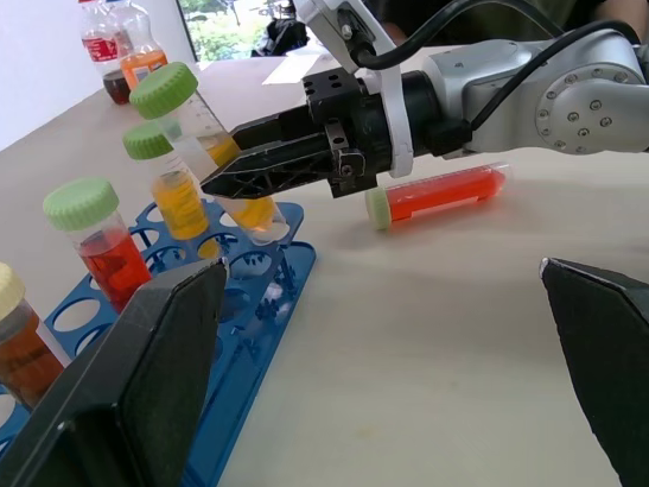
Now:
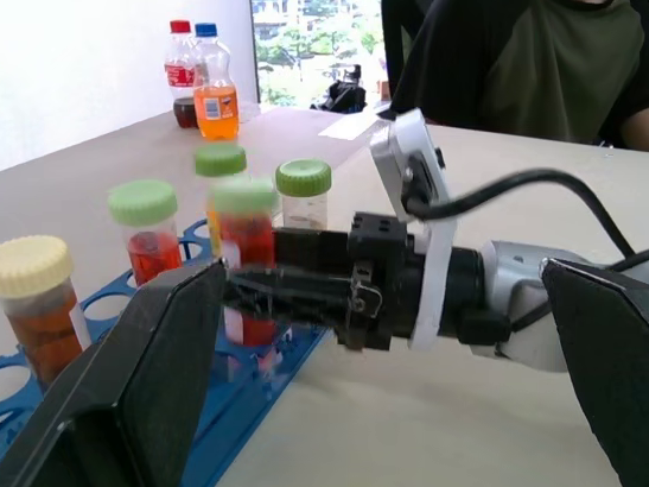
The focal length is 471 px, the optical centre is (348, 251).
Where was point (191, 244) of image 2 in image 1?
[147, 230]
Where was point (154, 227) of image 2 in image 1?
[100, 225]
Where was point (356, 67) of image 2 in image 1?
out of view
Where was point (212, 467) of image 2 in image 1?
[219, 444]
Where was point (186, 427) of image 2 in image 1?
on the gripper
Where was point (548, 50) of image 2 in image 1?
out of view
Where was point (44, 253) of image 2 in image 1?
out of view
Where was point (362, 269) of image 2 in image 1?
moved
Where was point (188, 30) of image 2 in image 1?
out of view
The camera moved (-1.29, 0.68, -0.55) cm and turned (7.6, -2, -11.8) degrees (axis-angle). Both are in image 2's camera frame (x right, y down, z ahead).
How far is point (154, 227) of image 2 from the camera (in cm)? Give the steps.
Match in image 1: (100, 225)
Lens distortion: small
Without the rotation = (100, 225) rotated by (-7.6, 2, 11.8) degrees = (126, 240)
Parallax in x = 126 - 154 = -28 px
Pixels from centre = 126 - 348 = -222 px
Depth = (focal length · move right - pixels from centre · move ahead) / parallax = (471 · (-1.29) - (-222) · (-0.55)) / (-28) = (-607.59 - 122.1) / (-28) = -729.69 / (-28) = 26.1 cm
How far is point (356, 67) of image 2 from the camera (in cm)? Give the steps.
Match in image 1: out of view, so can't triangulate
Estimated depth ≈ 129.3 cm
